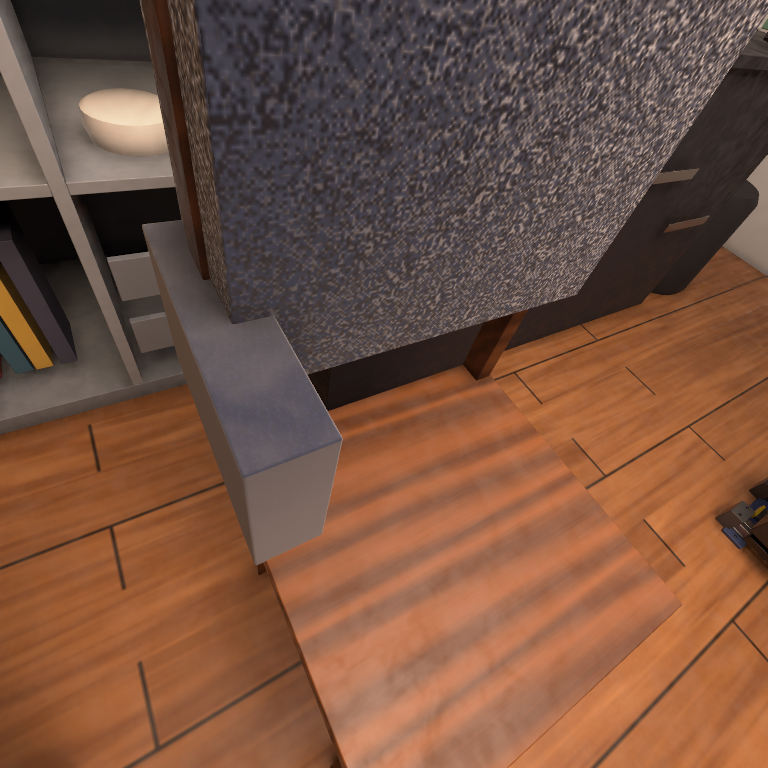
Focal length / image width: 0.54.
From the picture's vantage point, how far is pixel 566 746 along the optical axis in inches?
32.47

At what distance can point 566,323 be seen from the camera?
1.594 metres

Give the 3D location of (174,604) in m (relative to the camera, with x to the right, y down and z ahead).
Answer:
(-0.415, 0.437, 0.849)

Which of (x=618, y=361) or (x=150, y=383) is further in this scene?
(x=618, y=361)

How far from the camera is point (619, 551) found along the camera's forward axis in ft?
1.873

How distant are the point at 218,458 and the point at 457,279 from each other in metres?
0.255

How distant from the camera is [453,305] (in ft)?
1.346

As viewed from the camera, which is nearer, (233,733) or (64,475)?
(233,733)

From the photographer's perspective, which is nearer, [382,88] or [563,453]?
[382,88]

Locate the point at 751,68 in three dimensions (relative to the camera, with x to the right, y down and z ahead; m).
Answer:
(0.820, -0.704, 0.956)

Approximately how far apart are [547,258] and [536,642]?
16.55 inches

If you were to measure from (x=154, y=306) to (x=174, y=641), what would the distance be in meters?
0.887

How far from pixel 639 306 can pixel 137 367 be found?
189.7 cm

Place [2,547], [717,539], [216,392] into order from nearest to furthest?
1. [216,392]
2. [2,547]
3. [717,539]

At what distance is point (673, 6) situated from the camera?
27.5cm

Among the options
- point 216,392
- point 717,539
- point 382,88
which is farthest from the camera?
point 717,539

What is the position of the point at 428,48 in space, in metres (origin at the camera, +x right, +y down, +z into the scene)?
(0.023, -0.170, 0.217)

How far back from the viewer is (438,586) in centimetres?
50.0

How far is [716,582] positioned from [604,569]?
83.5 cm

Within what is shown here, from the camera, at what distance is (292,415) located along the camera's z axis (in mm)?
254

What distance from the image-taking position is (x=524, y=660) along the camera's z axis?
468mm

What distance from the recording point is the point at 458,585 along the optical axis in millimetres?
505

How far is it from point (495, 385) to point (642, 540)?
2.522 feet
